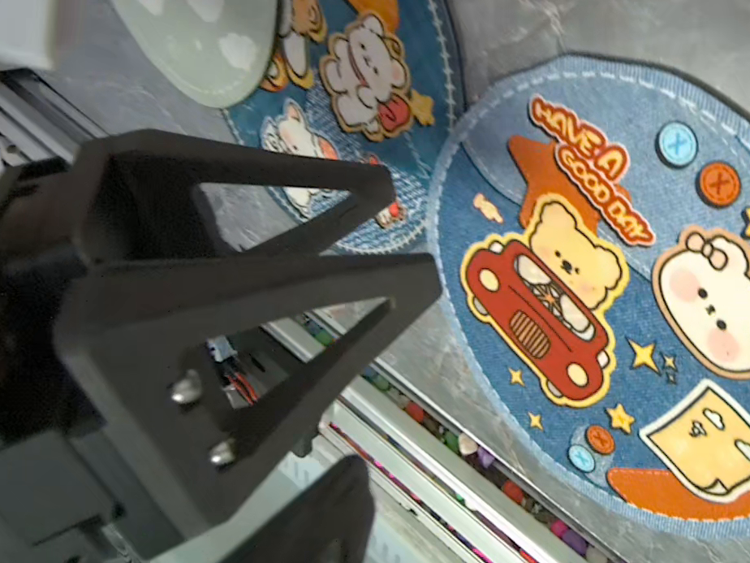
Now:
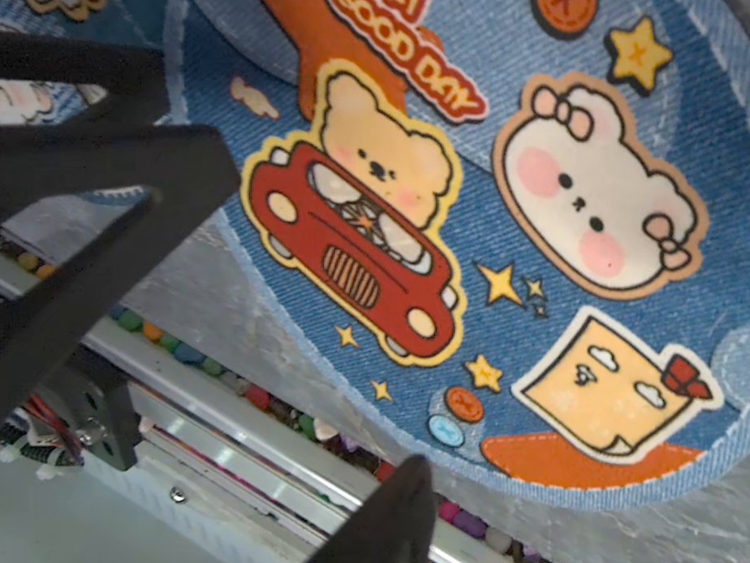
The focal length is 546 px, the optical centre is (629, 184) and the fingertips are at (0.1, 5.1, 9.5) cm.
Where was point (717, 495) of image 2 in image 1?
out of view
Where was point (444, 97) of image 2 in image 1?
[625, 228]
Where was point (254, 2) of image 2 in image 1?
[504, 152]
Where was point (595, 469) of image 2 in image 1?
[696, 504]
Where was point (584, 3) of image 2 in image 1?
[730, 189]
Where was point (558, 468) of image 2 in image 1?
[666, 499]
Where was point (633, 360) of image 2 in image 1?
[736, 423]
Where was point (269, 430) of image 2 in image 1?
[424, 440]
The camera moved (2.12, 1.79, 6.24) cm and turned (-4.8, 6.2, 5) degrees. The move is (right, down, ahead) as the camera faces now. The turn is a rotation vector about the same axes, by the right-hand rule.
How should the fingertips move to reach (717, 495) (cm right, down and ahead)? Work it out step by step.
Same point in image 1: out of view, so can't triangulate
Estimated depth ≈ 14.9 cm
Right of the camera ≈ 2.4 cm
Down from the camera ≈ 7.9 cm
Offset = (right, down, depth) − fingertips = (2.4, 7.9, 14.9) − (0.1, 5.1, 9.5) = (2.3, 2.8, 5.4) cm
Between the fingers? no
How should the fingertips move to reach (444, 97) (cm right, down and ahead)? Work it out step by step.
Same point in image 1: (625, 228)
Lens distortion: small
Corrected for the turn = (625, 228) rotated by (4.8, -6.2, -5) degrees = (568, 185)
Disparity in x = 568 − 444 = 124 px
Pixels from centre = 568 − 629 = -61 px
Depth = (focal length × move right − pixels from centre × move ahead) / disparity = (546 × 2.12 − (-61) × 6.24) / 124 = (1157.52 − (-380.64)) / 124 = 1538.16 / 124 = 12.4 cm
Right of the camera ≈ -4.2 cm
Down from the camera ≈ -1.8 cm
Offset = (right, down, depth) − fingertips = (-4.2, -1.8, 12.4) − (0.1, 5.1, 9.5) = (-4.3, -6.9, 2.9) cm
Between the fingers? no
